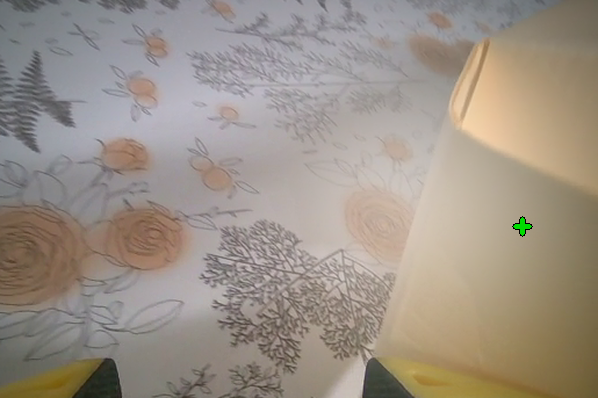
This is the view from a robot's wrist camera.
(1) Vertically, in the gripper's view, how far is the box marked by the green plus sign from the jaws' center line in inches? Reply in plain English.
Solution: Move 1.5 inches up.
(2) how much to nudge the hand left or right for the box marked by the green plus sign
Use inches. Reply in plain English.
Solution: Looks like 1.8 inches to the right.
